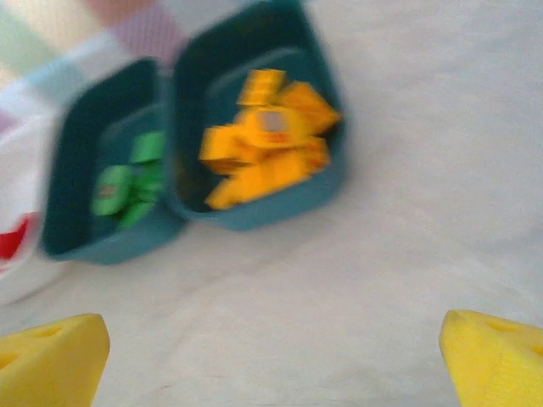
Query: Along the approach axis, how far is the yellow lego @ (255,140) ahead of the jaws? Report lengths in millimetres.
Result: 213 mm.
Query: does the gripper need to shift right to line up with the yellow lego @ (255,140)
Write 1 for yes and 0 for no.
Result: 0
